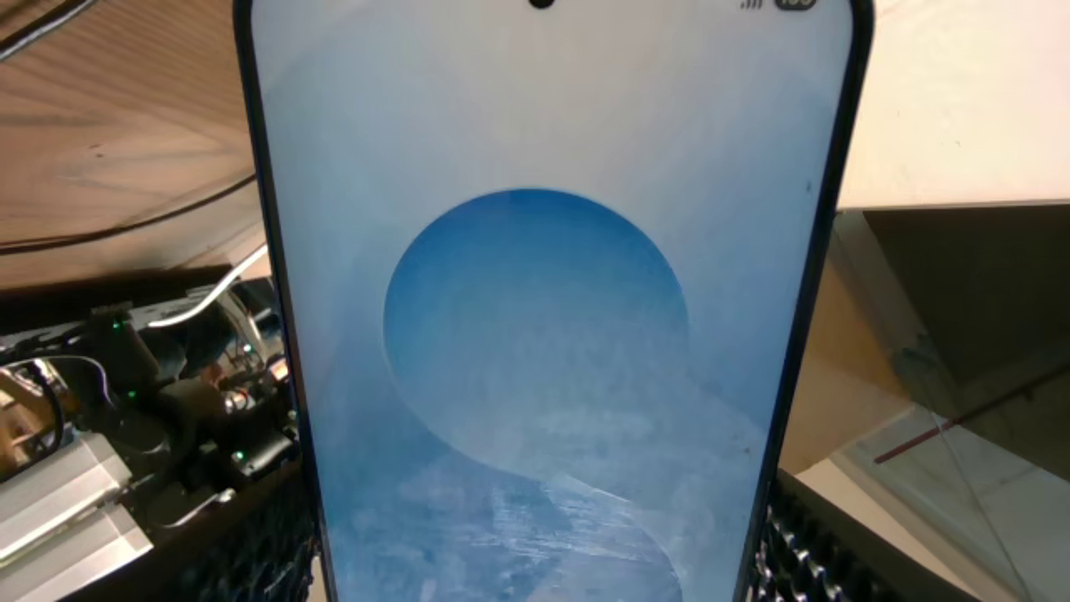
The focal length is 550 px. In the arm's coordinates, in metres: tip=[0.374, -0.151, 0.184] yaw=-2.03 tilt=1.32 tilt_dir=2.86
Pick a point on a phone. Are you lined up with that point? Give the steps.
Phone: pixel (535, 335)
Going straight down, the gripper lands at: (533, 494)
Gap right in the image ≈ 0.017 m
Gap up in the image ≈ 0.015 m
Image right, in the arm's axes = (cos(yaw), sin(yaw)) = (cos(-2.03), sin(-2.03)) = (-0.443, -0.896)
Image up, in the arm's axes = (-sin(yaw), cos(yaw)) = (0.896, -0.443)
Move = gap right × image right + gap up × image up = 0.017 × (-0.443, -0.896) + 0.015 × (0.896, -0.443) = (0.006, -0.022) m
New position = tip + move = (0.374, -0.151) + (0.006, -0.022) = (0.380, -0.173) m
Distance to move = √(0.006² + (-0.022)²) = 0.023 m
Lined up (within 0.02 m)? 0.023 ≥ 0.02, so no
